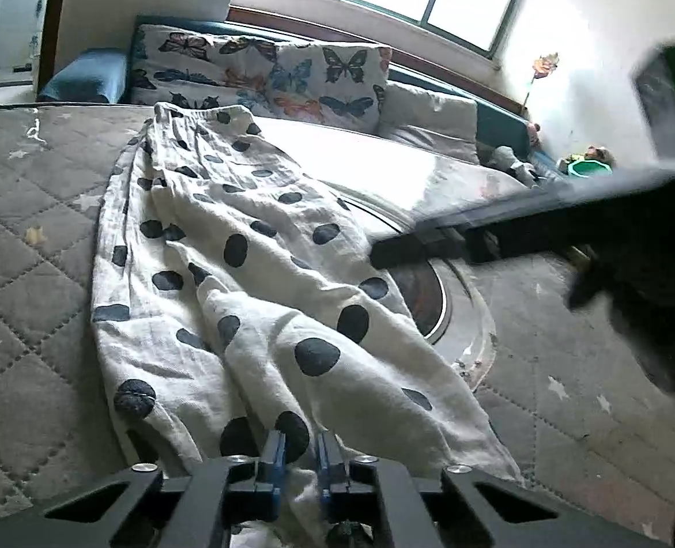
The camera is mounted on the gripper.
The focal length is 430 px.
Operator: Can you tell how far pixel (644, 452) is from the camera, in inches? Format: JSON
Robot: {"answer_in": 10.8}
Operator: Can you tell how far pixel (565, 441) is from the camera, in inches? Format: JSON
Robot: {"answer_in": 9.9}
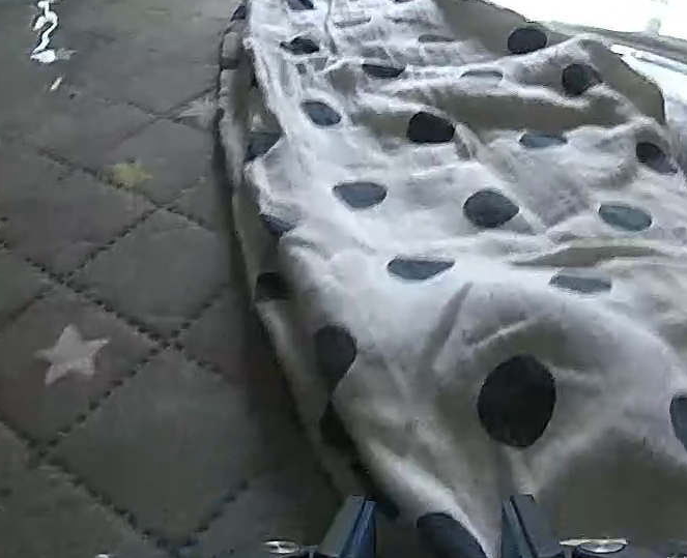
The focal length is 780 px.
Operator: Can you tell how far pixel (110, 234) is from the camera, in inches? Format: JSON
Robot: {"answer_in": 11.3}
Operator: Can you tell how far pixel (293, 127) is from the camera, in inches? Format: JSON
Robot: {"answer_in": 12.2}
